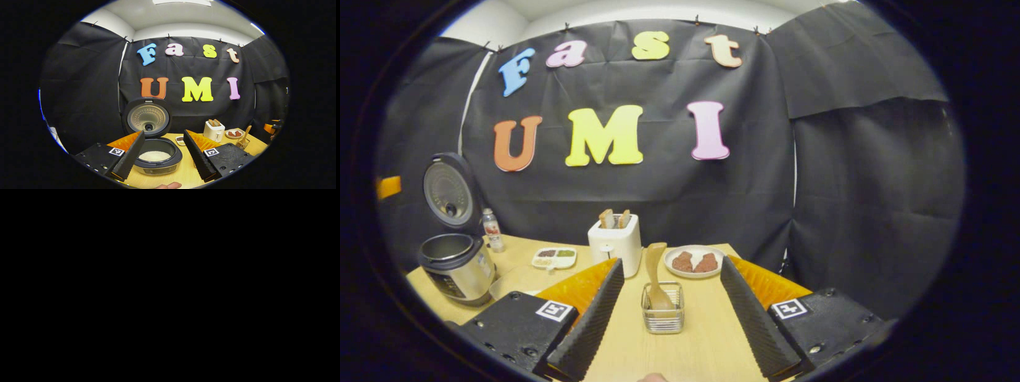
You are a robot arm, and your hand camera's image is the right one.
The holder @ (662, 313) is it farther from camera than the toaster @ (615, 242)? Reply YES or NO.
NO
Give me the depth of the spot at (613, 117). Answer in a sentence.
Relative to the camera, the spot at (613, 117) sits at a depth of 80.8 cm.
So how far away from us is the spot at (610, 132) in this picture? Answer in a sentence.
The camera sees the spot at (610, 132) at a depth of 80.8 cm.
